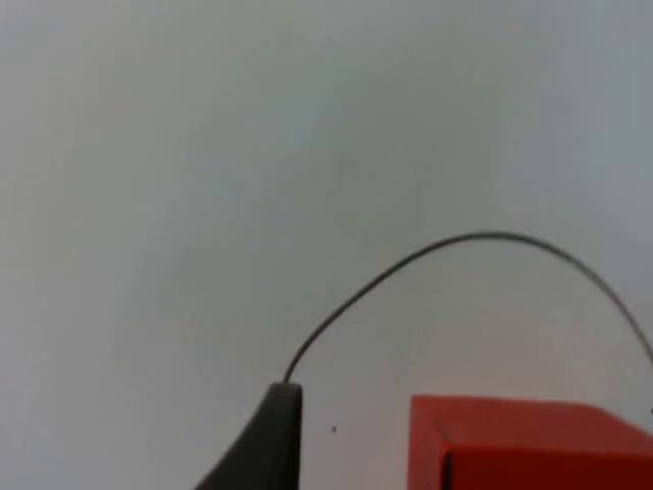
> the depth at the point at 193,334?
Somewhere near 0.172m.
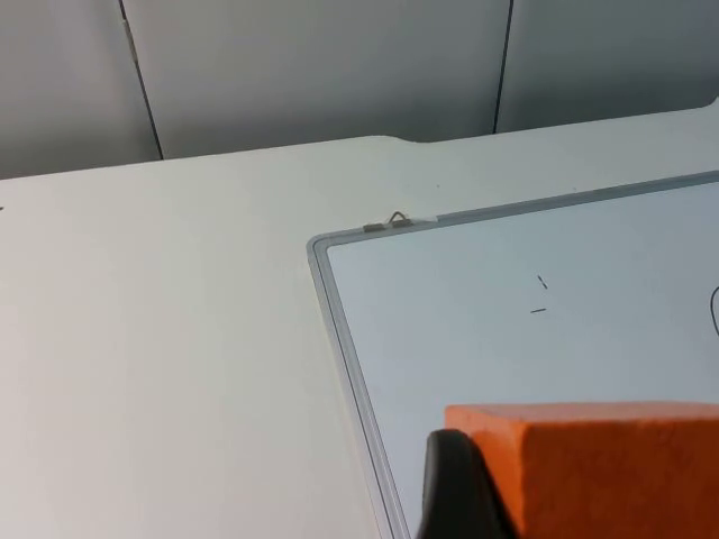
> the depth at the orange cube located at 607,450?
Somewhere near 0.095m.
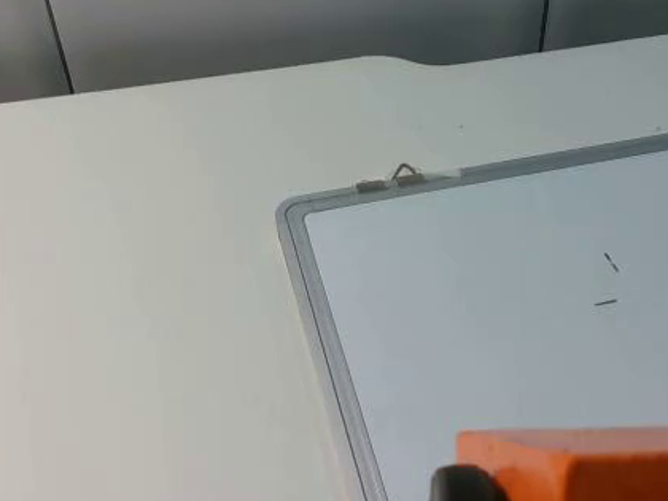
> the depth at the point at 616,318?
Somewhere near 0.544m.
